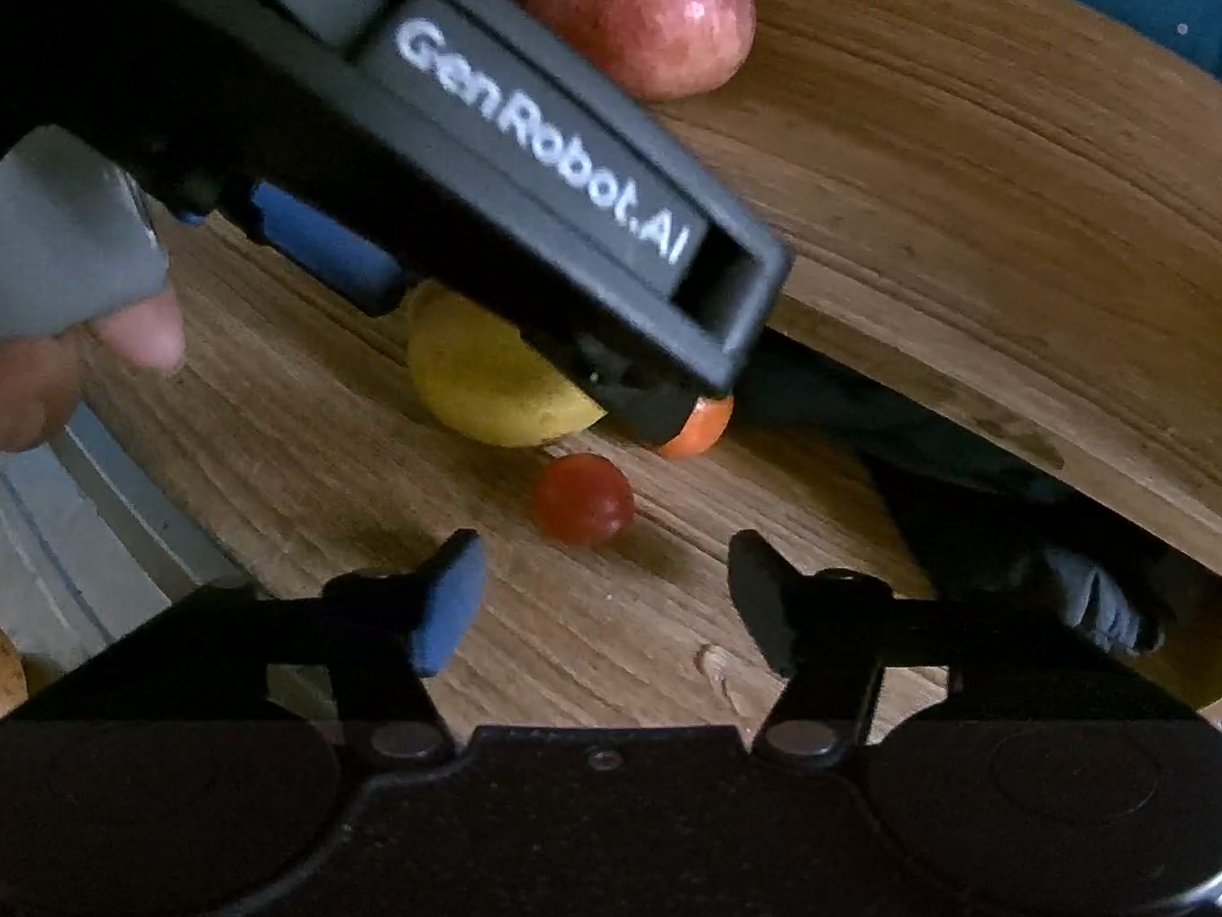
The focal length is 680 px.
the tomato located at (x=585, y=503) grip opening = 0.025 m.
depth reading for the tomato located at (x=585, y=503) = 0.163 m.
